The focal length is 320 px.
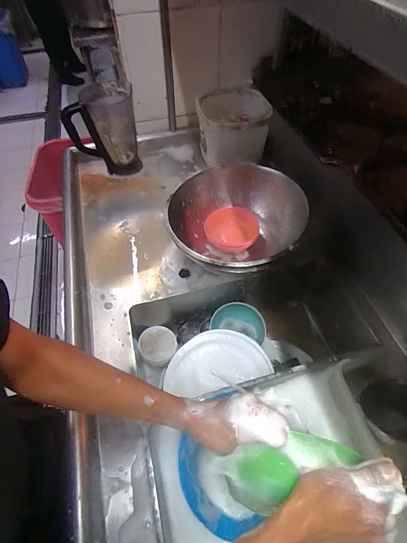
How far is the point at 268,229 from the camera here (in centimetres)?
85.0

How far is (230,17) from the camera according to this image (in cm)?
87.4

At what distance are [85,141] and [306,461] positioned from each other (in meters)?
0.99

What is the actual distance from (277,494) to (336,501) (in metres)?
0.07

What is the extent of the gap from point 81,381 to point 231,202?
0.62m

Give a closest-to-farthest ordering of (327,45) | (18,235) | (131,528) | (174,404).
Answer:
(174,404) < (131,528) < (327,45) < (18,235)

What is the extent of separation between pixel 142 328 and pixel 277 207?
477mm

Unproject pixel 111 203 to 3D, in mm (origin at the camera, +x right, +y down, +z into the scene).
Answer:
(-285, -213, 978)

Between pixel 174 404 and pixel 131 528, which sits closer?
pixel 174 404

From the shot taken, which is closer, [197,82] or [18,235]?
[197,82]

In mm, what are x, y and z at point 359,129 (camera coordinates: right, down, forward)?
(380, -344, 769)

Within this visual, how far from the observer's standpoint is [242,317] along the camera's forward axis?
33.80 inches

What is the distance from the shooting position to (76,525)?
465mm

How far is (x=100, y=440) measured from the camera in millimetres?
593

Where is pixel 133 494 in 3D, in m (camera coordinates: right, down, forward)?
(-0.118, 0.371, 0.540)

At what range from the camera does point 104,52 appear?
66.76 inches

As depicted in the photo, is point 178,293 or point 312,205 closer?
point 178,293

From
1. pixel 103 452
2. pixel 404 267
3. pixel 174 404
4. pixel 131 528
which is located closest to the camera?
pixel 174 404

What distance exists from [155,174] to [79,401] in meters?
0.79

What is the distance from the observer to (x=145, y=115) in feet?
3.62

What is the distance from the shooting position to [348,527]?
1.082ft

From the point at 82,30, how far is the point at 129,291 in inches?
70.01

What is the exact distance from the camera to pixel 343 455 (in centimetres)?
38.9
